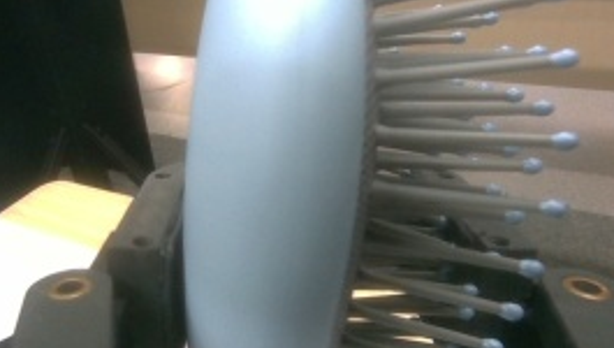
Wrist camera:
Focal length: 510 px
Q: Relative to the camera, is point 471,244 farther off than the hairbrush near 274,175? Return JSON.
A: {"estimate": true}
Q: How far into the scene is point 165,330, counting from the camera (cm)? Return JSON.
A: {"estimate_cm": 7.6}
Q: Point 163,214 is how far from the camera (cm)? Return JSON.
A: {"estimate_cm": 8.4}
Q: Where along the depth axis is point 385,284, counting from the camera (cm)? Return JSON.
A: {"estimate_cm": 8.0}
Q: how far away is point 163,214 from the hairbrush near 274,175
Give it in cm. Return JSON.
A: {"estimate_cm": 3.3}
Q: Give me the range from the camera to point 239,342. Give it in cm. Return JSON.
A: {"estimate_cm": 6.5}
